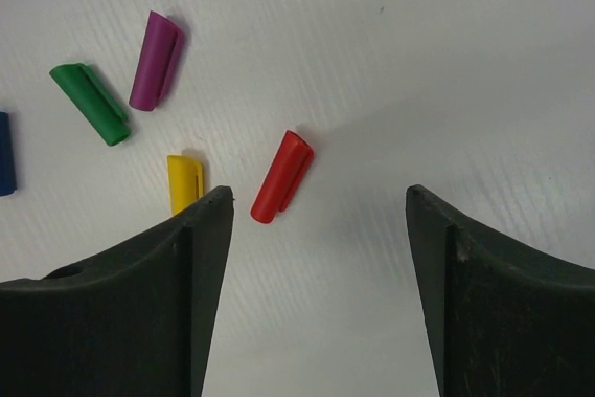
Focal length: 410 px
How about the red cap @ 295,156, does it exceed 30 mm across?

No.

How about the purple cap @ 164,38, does it exceed 30 mm across?

No.

Measure longest side of the purple cap @ 164,38. In mm, please. Leave out the unit.

40

What's the distance to the red cap @ 295,156 from the camera position, in mm? Leave out the unit.

170

